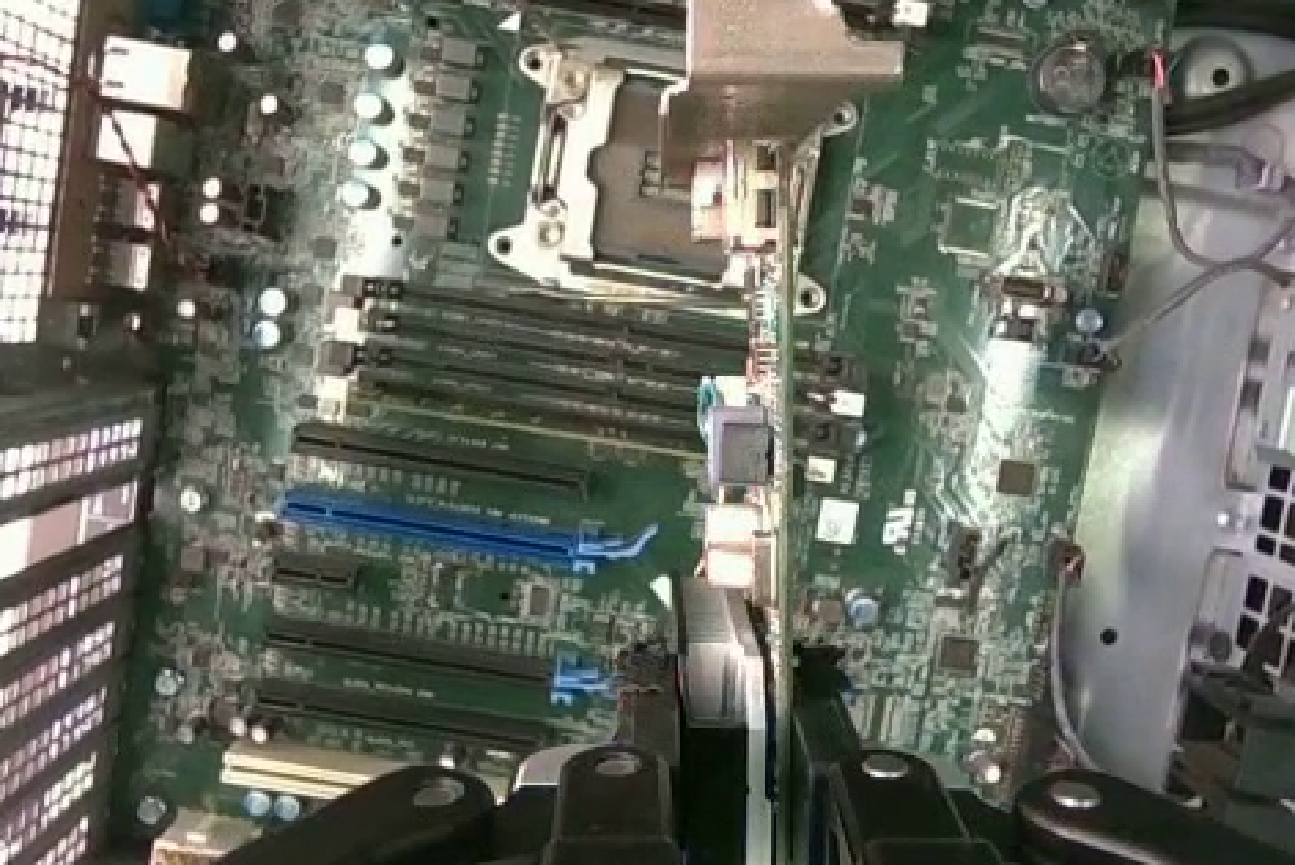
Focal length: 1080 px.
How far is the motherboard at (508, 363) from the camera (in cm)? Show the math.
True span: about 28.7 cm
Opposite edges: (161, 309), (1085, 453)
Span in pixels = sqrt((1085 - 161)^2 + (453 - 309)^2) = 935 px
Distance from the camera = focal length * true span / span in pixels = 1080 * 28.7 / 935 = 33.2 cm
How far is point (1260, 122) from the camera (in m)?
0.35
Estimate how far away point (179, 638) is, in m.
0.34
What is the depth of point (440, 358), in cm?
32.6
